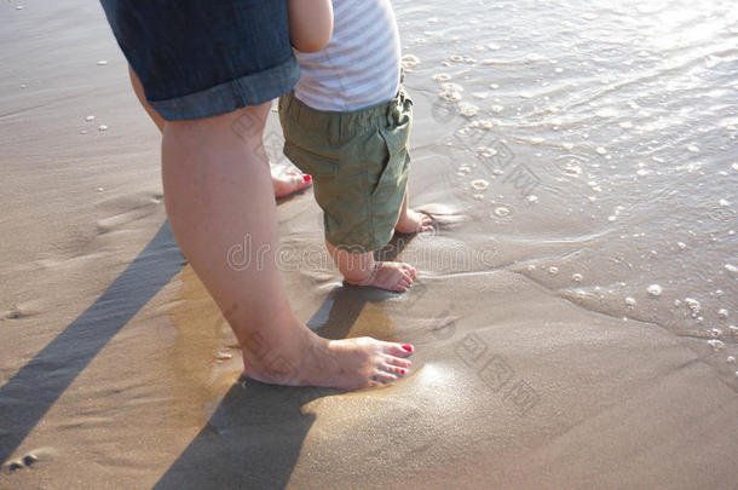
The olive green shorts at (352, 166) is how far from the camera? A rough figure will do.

Roughly 1.3 m

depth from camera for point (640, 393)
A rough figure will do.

Roughly 1.2 m

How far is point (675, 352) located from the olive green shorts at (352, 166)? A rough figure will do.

Roughly 0.6 m

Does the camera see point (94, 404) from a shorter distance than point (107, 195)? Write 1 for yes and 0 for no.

1

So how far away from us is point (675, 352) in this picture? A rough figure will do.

Roughly 1.3 m

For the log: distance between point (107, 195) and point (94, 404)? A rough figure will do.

Roughly 0.6 m

